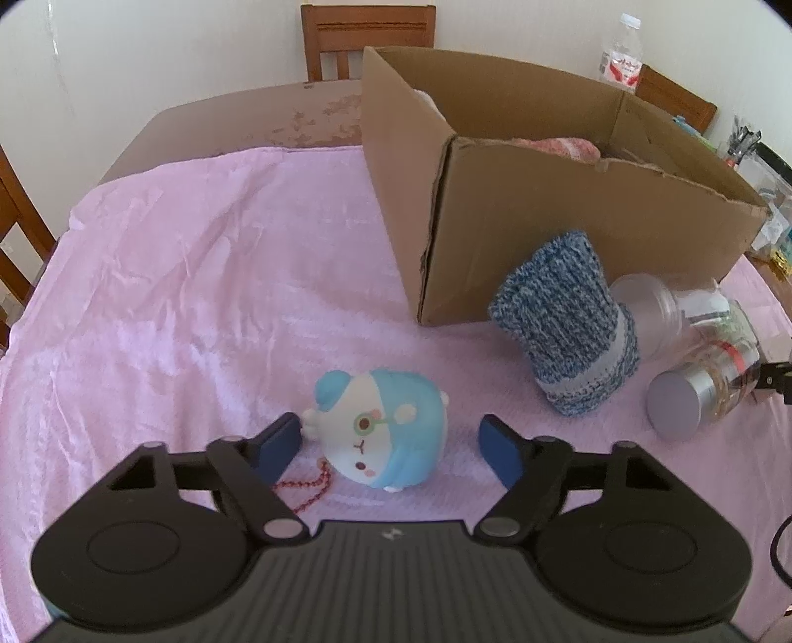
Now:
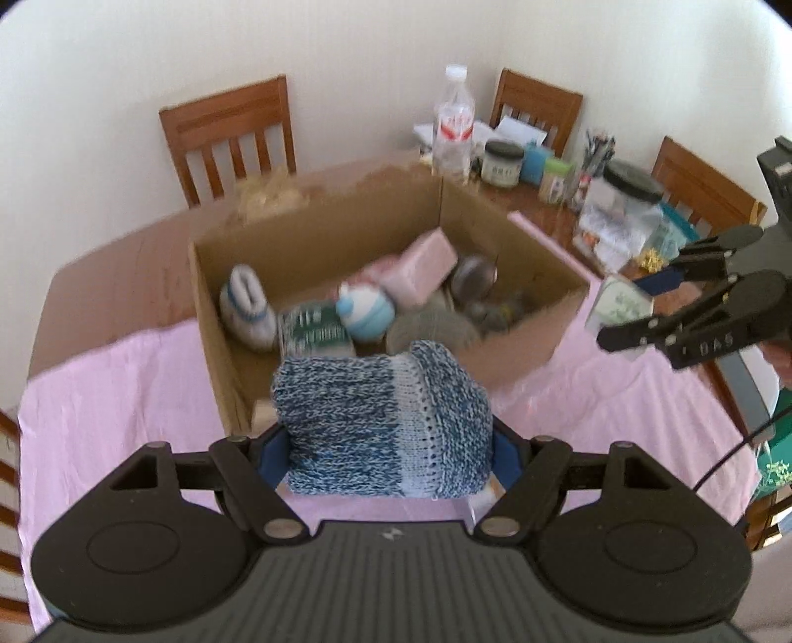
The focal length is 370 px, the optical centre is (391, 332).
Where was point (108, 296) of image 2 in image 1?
[222, 124]
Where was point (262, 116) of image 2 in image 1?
[404, 37]
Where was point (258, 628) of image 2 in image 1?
on the gripper
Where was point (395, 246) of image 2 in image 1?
hidden
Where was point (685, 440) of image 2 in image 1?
out of view
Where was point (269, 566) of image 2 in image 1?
on the gripper
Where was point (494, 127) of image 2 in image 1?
hidden
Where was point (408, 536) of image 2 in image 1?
on the gripper
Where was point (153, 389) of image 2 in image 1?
[263, 192]
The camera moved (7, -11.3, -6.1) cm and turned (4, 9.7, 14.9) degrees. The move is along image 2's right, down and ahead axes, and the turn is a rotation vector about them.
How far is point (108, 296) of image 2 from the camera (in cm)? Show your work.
Match in image 1: (222, 124)
Lens distortion: too large to triangulate
Depth by eye: about 40.4 cm
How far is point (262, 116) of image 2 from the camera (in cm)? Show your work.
Match in image 1: (404, 37)
Lens distortion: too large to triangulate
Depth by eye: about 88.7 cm
